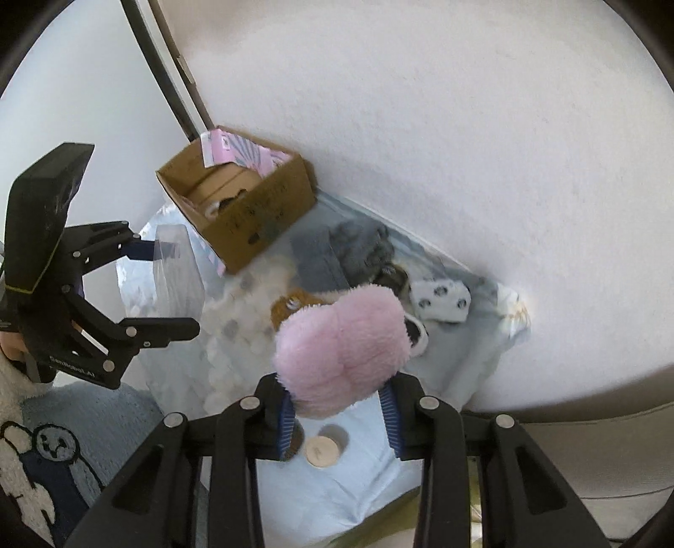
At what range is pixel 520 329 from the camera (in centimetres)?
22.7

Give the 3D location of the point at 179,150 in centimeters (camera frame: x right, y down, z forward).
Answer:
(-37.3, -32.1, 47.8)

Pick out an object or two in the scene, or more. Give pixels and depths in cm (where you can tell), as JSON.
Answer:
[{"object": "clear plastic box", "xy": [179, 274]}, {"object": "white wall", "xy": [464, 148], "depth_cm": 16.7}, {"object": "pink fluffy toy", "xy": [343, 350], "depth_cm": 8.6}]

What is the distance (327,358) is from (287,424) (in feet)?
0.088

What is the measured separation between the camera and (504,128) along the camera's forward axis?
0.418ft

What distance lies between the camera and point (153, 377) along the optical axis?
0.305m

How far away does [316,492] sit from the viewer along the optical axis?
20.9 centimetres

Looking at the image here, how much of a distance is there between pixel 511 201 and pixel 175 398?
0.446 m

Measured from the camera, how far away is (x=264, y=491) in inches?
8.43

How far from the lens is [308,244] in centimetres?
31.3

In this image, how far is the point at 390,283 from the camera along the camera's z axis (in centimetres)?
29.0

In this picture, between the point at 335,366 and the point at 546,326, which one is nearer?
the point at 335,366

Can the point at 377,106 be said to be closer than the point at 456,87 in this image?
No

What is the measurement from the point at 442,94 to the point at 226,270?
35.7 cm

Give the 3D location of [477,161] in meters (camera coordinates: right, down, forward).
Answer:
(0.114, -0.097, 0.166)

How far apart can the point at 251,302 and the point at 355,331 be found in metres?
0.278

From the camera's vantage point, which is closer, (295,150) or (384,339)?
(384,339)

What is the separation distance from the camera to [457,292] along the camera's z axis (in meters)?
0.266
